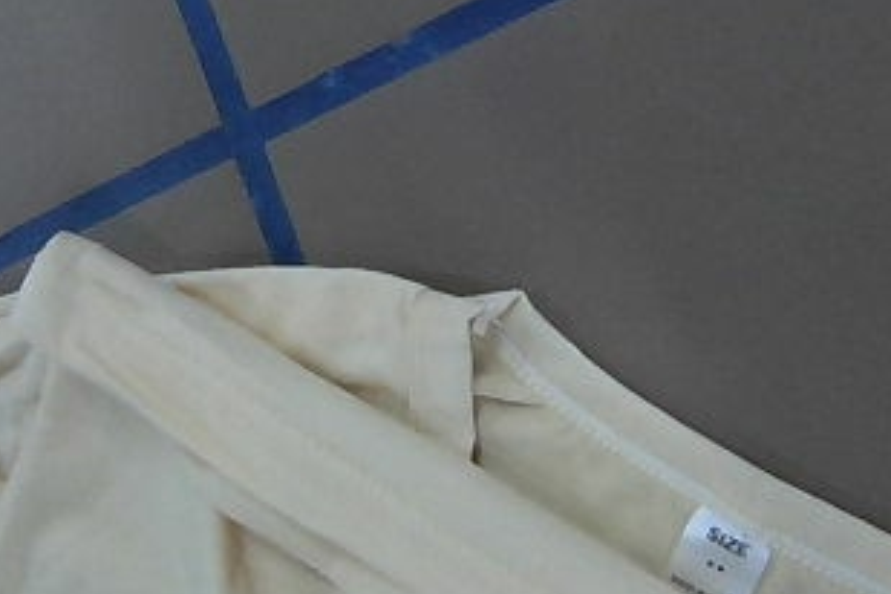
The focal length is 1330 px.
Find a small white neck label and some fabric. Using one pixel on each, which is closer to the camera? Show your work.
Small white neck label: at (719, 563), depth ≈ 32.0 cm
Fabric: at (237, 543), depth ≈ 37.3 cm
Depths: 32.0 < 37.3
Answer: small white neck label
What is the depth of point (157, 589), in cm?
38.1
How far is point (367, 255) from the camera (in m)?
0.357
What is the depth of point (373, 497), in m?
0.340
